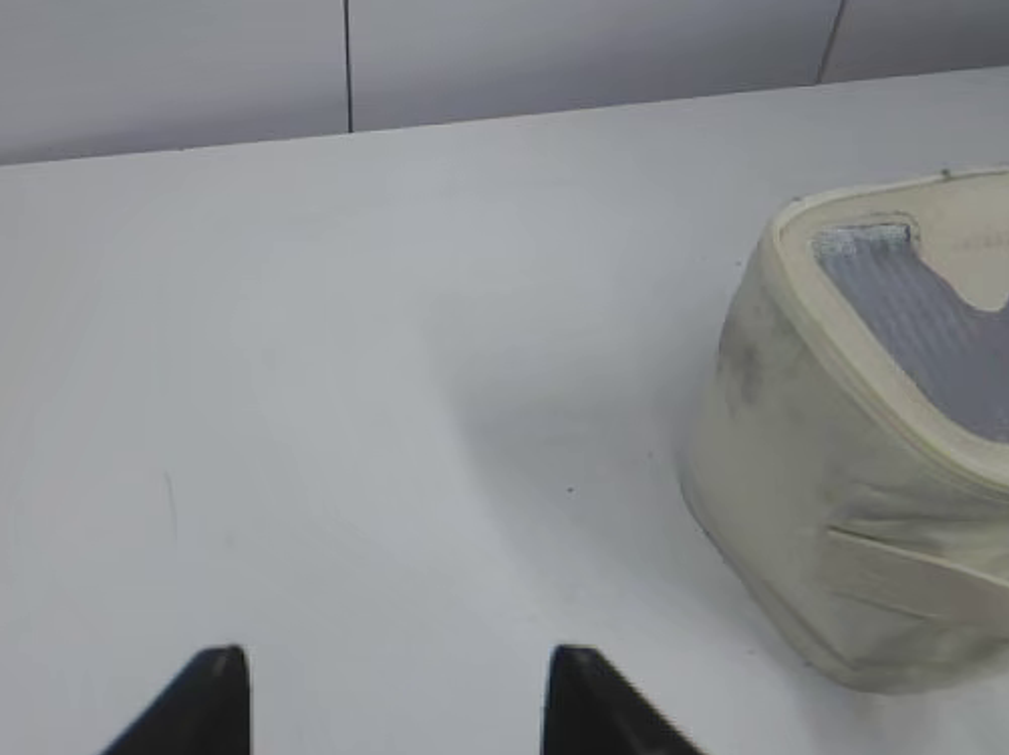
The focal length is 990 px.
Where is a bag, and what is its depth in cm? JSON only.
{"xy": [850, 462], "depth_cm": 34.5}
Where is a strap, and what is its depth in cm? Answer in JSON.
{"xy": [865, 568], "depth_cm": 36.1}
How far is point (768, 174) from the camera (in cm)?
67.4
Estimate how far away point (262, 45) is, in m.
0.70
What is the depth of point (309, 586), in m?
0.44
